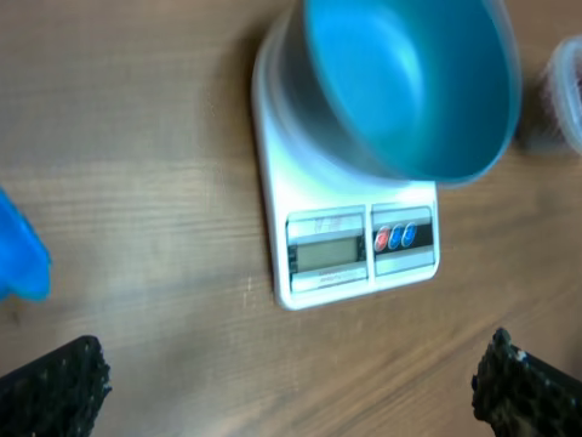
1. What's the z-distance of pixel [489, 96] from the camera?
278 millimeters
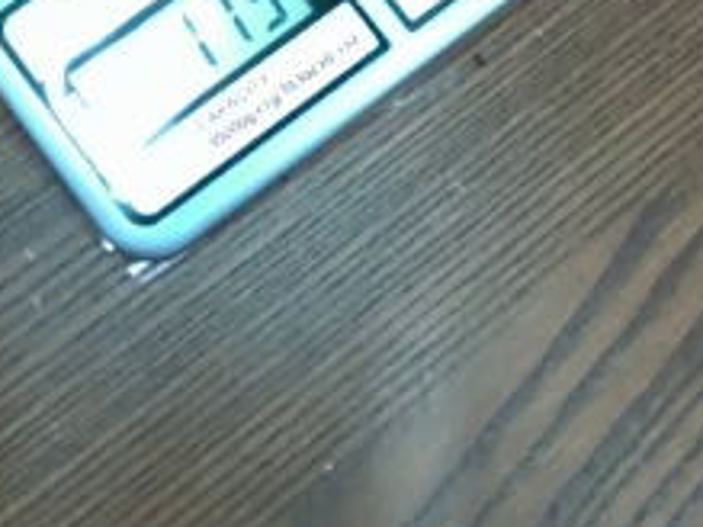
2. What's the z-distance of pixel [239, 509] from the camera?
227 millimeters
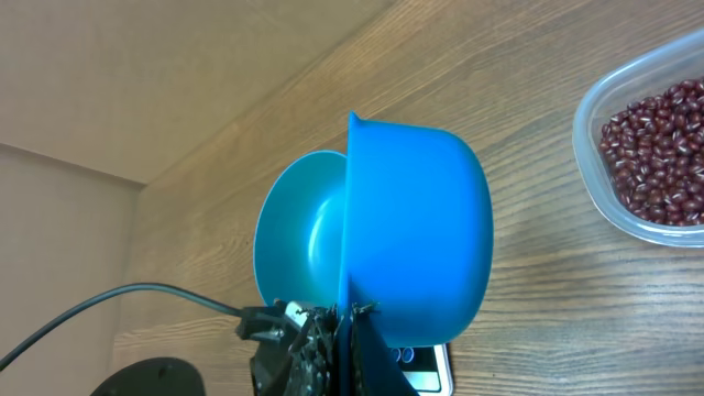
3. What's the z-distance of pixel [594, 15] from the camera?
310 millimeters
